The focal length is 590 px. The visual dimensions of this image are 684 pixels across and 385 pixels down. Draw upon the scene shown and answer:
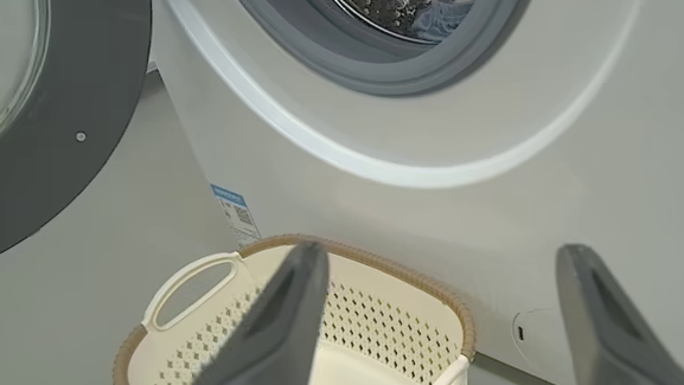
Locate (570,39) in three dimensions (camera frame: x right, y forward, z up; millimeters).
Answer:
(142, 360, 97)

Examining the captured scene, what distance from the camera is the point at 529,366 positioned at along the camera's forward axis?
534 mm

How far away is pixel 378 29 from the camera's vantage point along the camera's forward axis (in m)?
0.57

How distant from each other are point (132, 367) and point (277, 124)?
257 mm

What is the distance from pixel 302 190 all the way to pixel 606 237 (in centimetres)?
31.3

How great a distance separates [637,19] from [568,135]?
3.40 inches

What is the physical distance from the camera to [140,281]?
0.86 m

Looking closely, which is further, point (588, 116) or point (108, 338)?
point (108, 338)

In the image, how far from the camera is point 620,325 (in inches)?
3.47

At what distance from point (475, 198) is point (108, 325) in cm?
55.7

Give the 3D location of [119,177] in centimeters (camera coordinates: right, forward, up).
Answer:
(-40.0, 111.2, 2.6)

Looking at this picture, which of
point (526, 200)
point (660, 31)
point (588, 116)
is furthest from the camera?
point (526, 200)

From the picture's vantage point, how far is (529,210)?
0.43m

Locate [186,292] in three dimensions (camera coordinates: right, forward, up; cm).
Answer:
(-15.2, 58.5, -9.8)

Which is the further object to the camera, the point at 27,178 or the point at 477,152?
the point at 27,178

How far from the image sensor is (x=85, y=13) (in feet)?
1.71

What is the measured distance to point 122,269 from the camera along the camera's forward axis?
0.89m

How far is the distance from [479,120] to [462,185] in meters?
0.05

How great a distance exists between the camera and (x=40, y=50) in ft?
1.65

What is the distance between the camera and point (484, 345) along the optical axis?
0.56 meters

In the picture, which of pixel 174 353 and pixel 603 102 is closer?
pixel 603 102

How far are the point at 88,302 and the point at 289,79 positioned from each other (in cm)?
48.3

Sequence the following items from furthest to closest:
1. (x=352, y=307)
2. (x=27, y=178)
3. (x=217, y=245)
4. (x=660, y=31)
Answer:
(x=217, y=245) > (x=352, y=307) > (x=27, y=178) > (x=660, y=31)
